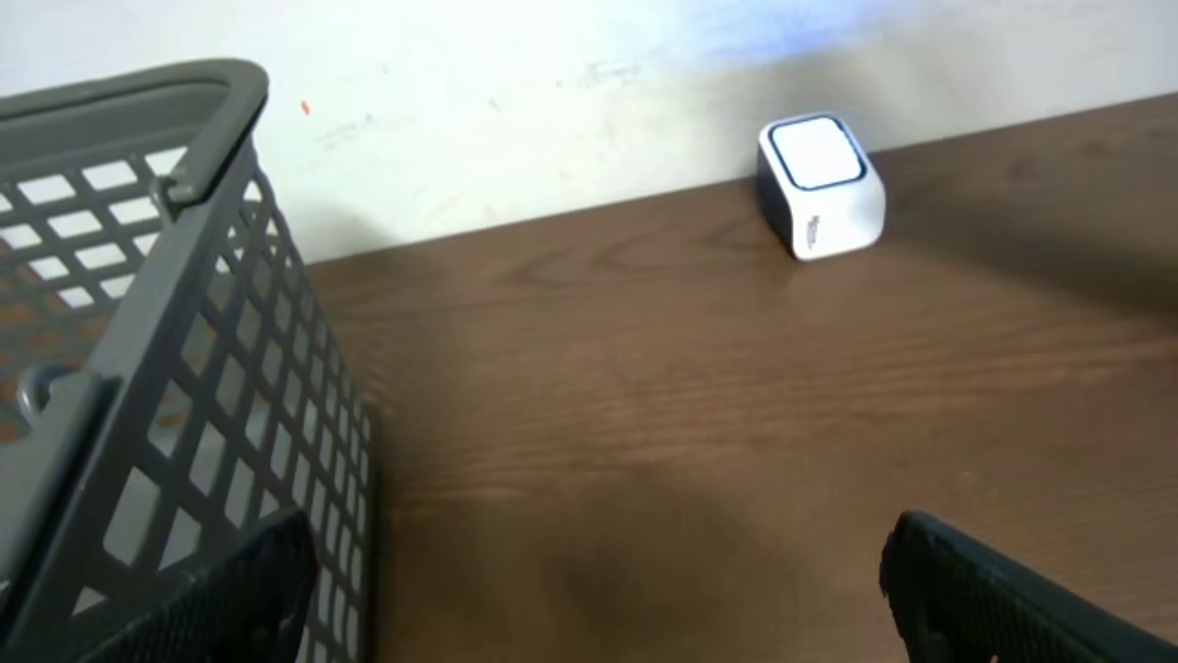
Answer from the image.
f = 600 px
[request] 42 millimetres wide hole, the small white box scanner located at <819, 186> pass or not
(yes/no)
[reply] No
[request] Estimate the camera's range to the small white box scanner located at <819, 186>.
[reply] About 0.532 metres
